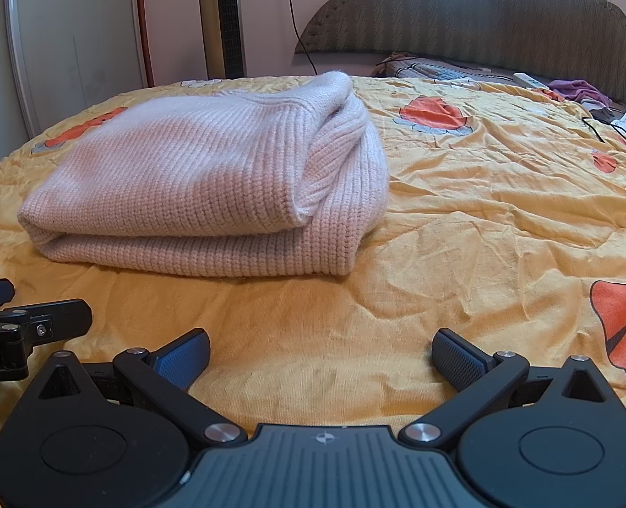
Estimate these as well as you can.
1. Given pixel <348, 473> and pixel <372, 379>, return the one farther from the camera.
Pixel <372, 379>
2. How far from the camera would you say pixel <217, 147> is?
Approximately 0.189 m
3. Between pixel <400, 225> and pixel <584, 76>, which is nearer the lens?
Pixel <400, 225>
